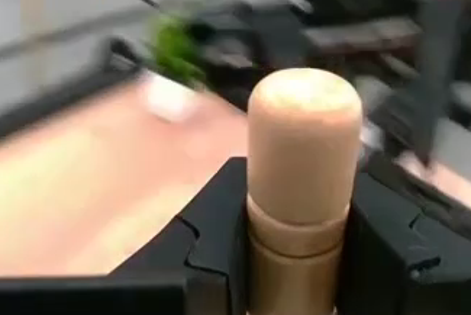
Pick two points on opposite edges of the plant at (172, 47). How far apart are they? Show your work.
True size ≈ 8.5 cm
Edges: (164, 18), (183, 84)
Size in the image = √((183 - 164)² + (84 - 18)²) = 69 px
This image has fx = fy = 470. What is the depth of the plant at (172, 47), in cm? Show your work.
Distance from the camera = focal length × true size / size in the image = 470 × 8.5 / 69 = 57.9 cm
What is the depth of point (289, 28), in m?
0.231
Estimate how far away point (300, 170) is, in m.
0.072
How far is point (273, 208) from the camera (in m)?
0.076
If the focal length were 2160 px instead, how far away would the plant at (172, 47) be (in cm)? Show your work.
Distance from the camera = focal length × true size / size in the image = 2160 × 8.5 / 69 = 266.1 cm
